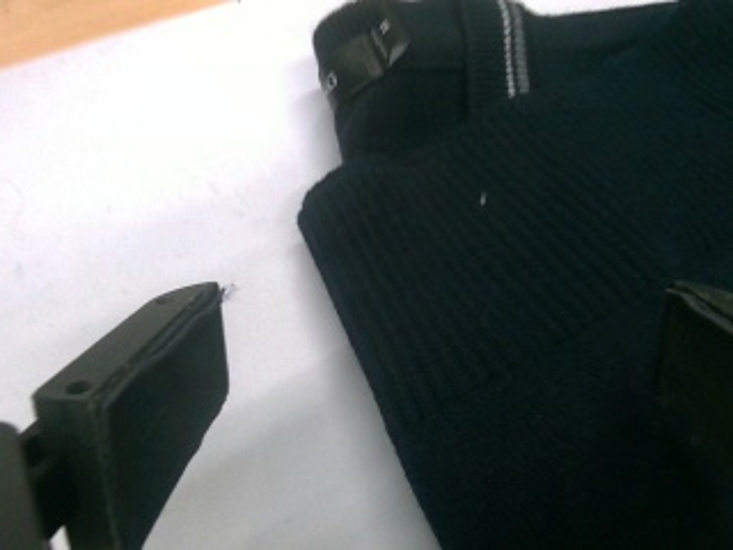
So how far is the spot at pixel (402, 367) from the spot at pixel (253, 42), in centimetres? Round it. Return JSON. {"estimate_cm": 16}
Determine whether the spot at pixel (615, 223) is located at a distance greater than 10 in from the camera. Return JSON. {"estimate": false}
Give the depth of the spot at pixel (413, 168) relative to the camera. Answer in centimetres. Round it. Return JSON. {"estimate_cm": 15}
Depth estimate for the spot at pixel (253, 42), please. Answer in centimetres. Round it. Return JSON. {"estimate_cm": 20}
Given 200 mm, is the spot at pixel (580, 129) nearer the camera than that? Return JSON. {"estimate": true}
